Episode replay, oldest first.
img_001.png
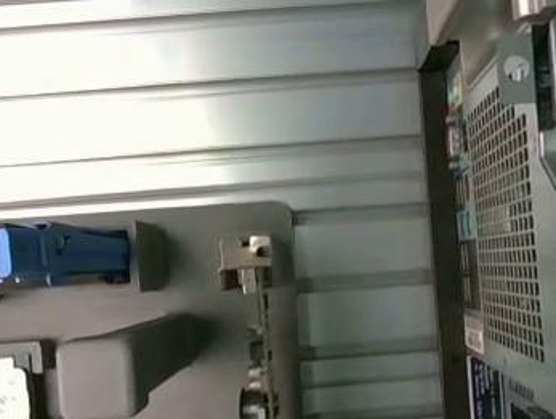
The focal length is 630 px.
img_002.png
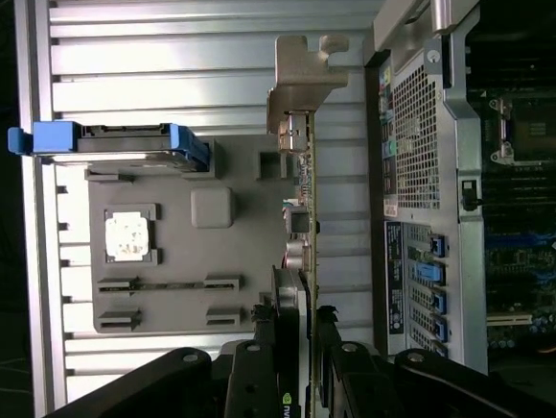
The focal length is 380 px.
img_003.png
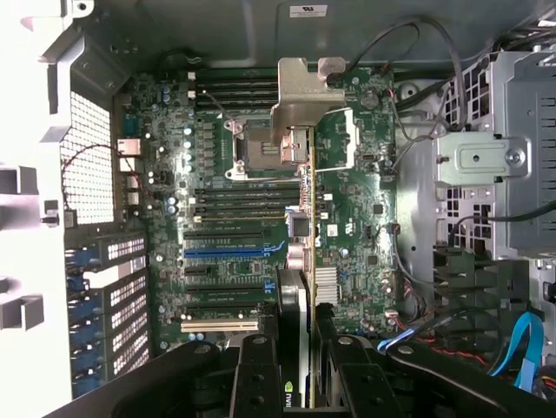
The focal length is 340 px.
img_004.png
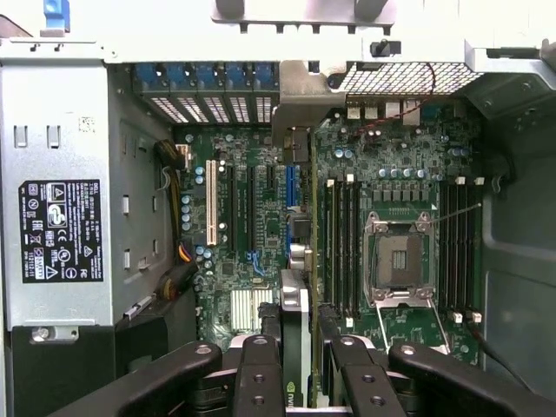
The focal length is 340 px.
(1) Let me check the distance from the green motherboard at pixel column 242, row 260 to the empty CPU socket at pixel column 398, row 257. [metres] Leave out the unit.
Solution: 0.165
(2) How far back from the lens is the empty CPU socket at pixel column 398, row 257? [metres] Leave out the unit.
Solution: 0.364
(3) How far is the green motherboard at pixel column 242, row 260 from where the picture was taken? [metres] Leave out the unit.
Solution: 0.360
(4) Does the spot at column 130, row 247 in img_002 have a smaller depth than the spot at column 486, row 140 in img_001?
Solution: no
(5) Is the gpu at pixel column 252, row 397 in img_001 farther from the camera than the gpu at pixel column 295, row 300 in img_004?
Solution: yes
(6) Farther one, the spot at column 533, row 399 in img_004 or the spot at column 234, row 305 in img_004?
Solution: spot at column 234, row 305 in img_004
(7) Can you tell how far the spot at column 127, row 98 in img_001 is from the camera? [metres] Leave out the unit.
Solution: 0.386
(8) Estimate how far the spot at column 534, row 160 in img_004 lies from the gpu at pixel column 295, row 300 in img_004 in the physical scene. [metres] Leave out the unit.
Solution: 0.286
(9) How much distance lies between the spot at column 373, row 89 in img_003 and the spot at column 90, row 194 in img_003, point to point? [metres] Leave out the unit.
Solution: 0.314
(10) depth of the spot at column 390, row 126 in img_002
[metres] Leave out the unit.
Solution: 0.367
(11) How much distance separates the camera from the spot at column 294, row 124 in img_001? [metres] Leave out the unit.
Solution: 0.376
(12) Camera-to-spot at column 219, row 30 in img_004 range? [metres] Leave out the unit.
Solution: 0.373
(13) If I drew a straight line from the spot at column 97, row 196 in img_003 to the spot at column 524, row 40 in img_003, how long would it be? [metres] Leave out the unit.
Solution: 0.428
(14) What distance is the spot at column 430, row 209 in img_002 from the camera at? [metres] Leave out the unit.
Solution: 0.286
